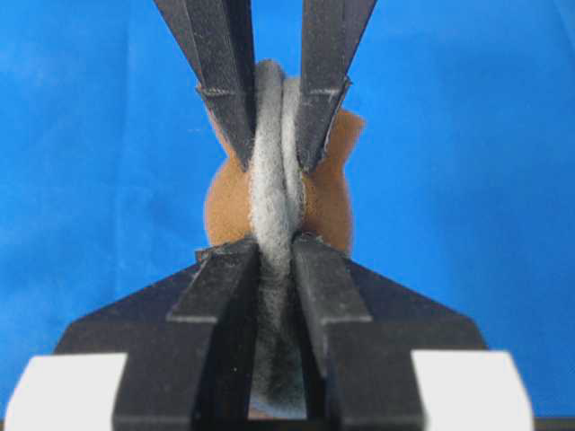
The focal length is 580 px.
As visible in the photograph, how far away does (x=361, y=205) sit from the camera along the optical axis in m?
0.347

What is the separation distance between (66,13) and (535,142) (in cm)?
33.7

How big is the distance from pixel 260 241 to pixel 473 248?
0.216m

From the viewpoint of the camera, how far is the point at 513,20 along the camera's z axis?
1.331 feet

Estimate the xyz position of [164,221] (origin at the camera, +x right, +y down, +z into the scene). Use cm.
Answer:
(-7.1, -0.2, 34.7)

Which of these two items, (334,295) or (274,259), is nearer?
(334,295)

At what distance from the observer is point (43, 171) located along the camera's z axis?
0.366 m

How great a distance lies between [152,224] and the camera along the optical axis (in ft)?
1.135

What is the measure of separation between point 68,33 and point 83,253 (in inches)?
6.92

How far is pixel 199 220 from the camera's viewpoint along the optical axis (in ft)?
1.135

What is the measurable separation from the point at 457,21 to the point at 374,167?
0.135 meters

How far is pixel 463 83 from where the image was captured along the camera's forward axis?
383 mm

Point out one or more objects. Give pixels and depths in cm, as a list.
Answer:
- sponge [274, 202]: 15.1 cm

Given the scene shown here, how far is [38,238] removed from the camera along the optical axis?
34.5cm

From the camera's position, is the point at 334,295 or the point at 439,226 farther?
the point at 439,226

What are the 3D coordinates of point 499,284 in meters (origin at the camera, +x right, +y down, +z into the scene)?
(0.119, 0.033, 0.322)

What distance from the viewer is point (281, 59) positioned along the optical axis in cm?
39.9

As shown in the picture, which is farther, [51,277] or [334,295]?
[51,277]
